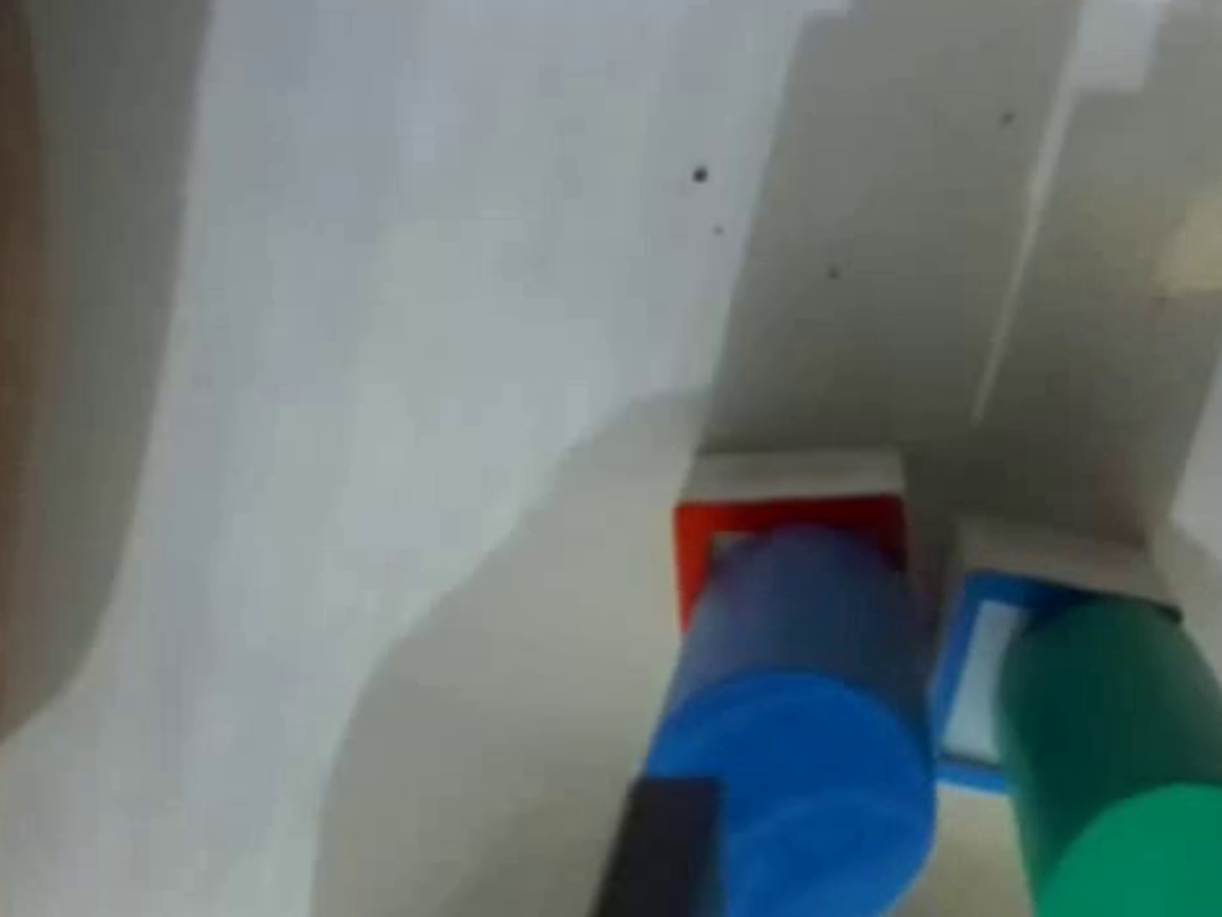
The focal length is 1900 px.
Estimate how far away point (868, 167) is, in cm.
25.4
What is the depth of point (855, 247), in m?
0.257
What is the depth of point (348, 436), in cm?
26.5
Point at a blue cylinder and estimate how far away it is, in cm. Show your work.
Position in the image: (790, 721)
Opposite edges: (651, 752), (924, 721)
Apparent size = √((924 − 651)² + (752 − 721)²) = 275 px
Real size ≈ 2.7 cm
Distance = focal length × real size / apparent size = 1900 × 2.7 / 275 = 18.7 cm
